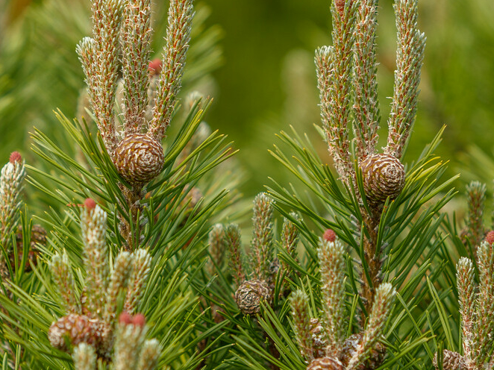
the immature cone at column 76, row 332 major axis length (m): 0.025
